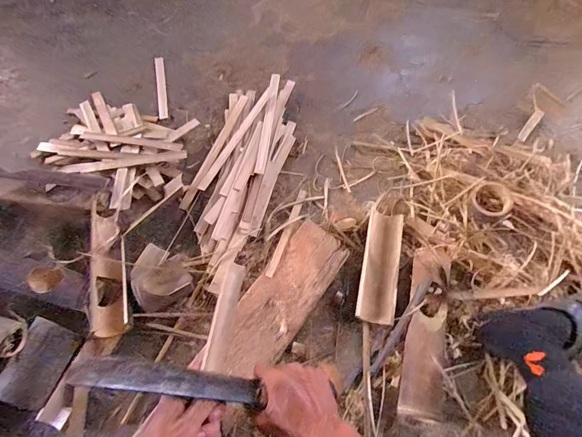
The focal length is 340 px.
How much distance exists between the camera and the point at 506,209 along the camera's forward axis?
27.95 inches

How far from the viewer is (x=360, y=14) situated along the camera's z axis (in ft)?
3.56

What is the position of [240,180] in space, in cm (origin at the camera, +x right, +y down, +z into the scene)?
(-11.4, -8.7, 77.1)

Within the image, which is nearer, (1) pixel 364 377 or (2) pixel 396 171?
(1) pixel 364 377

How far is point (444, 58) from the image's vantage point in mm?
1003

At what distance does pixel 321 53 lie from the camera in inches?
40.31

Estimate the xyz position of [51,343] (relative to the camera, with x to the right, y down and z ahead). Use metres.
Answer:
(-0.417, 0.218, 0.593)

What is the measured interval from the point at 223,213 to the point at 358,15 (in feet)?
2.64

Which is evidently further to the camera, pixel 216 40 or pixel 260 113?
pixel 216 40

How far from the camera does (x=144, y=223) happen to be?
28.97 inches

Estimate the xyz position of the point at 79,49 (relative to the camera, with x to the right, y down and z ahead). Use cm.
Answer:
(-75.9, -60.5, 121.9)

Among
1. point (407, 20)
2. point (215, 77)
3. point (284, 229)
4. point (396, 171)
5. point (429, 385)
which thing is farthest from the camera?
point (407, 20)

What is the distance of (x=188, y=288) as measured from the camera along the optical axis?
672mm

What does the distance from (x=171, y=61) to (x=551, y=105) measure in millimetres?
1081

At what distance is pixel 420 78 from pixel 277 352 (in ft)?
2.77

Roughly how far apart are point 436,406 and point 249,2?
4.237ft

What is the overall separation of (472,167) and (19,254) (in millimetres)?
1047

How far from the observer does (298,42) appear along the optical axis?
1.05m

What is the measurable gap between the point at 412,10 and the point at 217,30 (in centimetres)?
63.0

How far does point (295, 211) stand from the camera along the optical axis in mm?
773

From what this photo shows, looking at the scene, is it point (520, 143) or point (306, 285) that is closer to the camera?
point (306, 285)

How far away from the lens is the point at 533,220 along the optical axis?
74.0 centimetres

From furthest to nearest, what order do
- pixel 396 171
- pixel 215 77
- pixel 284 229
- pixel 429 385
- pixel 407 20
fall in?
pixel 407 20
pixel 215 77
pixel 396 171
pixel 284 229
pixel 429 385
